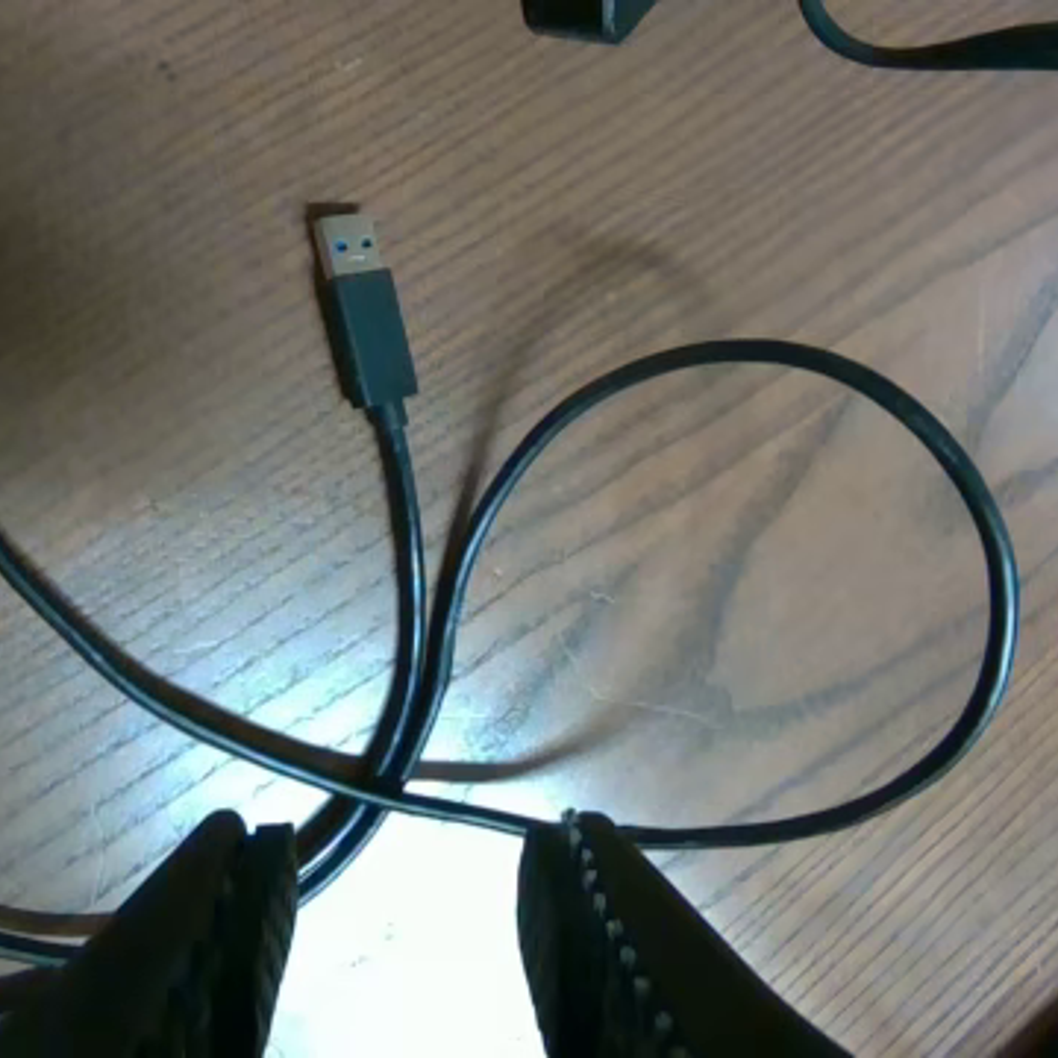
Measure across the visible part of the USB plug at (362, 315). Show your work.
True size ≈ 4.3 cm
Opposite edges: (335, 206), (385, 406)
Apparent size = √((385 - 335)² + (406 - 206)²) = 206 px
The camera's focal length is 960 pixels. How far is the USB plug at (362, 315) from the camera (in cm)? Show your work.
Distance from the camera = focal length · true size / apparent size = 960 · 4.3 / 206 = 20.0 cm
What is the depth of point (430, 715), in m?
0.212
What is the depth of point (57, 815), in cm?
19.1
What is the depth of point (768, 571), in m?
0.241
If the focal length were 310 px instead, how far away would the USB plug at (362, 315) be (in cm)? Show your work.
Distance from the camera = focal length · true size / apparent size = 310 · 4.3 / 206 = 6.5 cm
